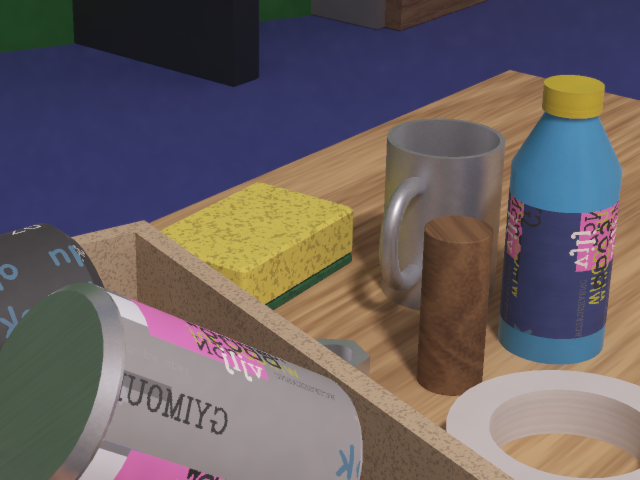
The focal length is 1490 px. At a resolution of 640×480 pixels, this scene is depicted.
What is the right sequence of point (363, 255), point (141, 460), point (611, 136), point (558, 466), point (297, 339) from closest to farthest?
point (141, 460)
point (297, 339)
point (558, 466)
point (363, 255)
point (611, 136)

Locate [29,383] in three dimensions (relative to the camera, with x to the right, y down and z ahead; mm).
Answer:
(-91, 45, 466)

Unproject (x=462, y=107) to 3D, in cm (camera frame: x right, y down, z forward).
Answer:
(11.0, -10.2, 115.3)

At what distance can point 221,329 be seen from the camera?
2.226 feet

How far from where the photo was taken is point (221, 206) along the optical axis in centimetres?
86.8

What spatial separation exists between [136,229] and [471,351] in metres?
0.176

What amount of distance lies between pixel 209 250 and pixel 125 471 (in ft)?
1.226

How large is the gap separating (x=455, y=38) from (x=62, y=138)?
1.097 m

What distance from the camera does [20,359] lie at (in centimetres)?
47.5

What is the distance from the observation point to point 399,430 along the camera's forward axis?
573mm

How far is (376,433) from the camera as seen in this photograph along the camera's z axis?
58.7 cm

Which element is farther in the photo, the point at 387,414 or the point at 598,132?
the point at 598,132

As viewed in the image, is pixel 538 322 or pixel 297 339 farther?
pixel 538 322

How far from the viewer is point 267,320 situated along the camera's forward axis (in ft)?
2.128

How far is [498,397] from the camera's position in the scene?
2.276 ft

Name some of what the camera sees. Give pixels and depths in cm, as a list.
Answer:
- cylinder [454,304]: 72.1 cm
- sponge [269,240]: 82.5 cm

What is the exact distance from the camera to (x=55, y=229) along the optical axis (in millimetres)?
606

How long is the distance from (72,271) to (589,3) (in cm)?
341.0
